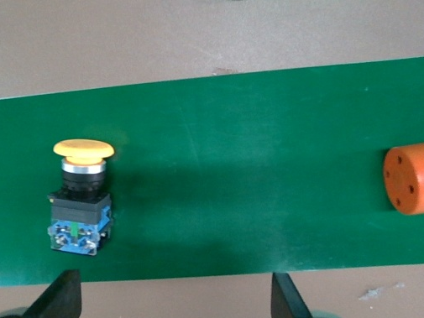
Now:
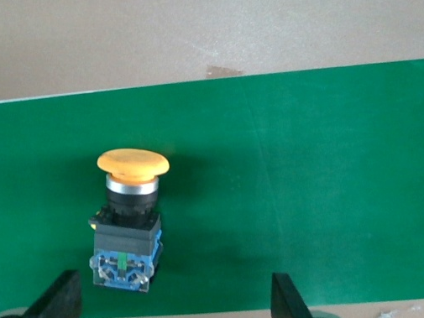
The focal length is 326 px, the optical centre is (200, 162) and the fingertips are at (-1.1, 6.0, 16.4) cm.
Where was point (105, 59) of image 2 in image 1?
[125, 61]
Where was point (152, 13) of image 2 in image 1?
[166, 23]
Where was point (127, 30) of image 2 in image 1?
[144, 37]
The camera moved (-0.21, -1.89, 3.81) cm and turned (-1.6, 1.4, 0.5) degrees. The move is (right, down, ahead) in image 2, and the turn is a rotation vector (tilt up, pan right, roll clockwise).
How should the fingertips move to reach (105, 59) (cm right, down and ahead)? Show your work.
Match in image 1: (125, 61)
Lens distortion: small
Without the rotation = (125, 61) rotated by (1.6, -1.4, -0.5) degrees = (115, 51)
Parallax in x = 115 - 105 = 10 px
Pixels from centre = 115 - 200 = -85 px
Depth = (focal length * move right - pixels from centre * move ahead) / parallax = (326 * (-0.21) - (-85) * 3.81) / 10 = (-68.46 - (-323.85)) / 10 = 255.39 / 10 = 25.5 cm
Right of the camera = (x - centre x) * depth / focal length = (105 - 200) * 25.5 / 326 = -7.4 cm
Down from the camera = (y - centre y) * depth / focal length = (59 - 162) * 25.5 / 326 = -8.1 cm
From the fingertips = (right, down, depth) - fingertips = (-7.4, -8.1, 25.5) - (-1.1, 6.0, 16.4) = (-6.3, -14.1, 9.1) cm
If I closed now, would that point be between the fingertips? no
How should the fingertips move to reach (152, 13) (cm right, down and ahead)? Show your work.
Match in image 1: (166, 23)
Lens distortion: small
Without the rotation = (166, 23) rotated by (1.6, -1.4, -0.5) degrees = (156, 12)
Parallax in x = 156 - 152 = 4 px, too small to triangulate
Estimated depth ~ 24.6 cm
Right of the camera = (x - centre x) * depth / focal length = (152 - 200) * 24.6 / 326 = -3.6 cm
Down from the camera = (y - centre y) * depth / focal length = (13 - 162) * 24.6 / 326 = -11.2 cm
From the fingertips = (right, down, depth) - fingertips = (-3.6, -11.2, 24.6) - (-1.1, 6.0, 16.4) = (-2.5, -17.2, 8.2) cm
If I closed now, would that point be between the fingertips? no
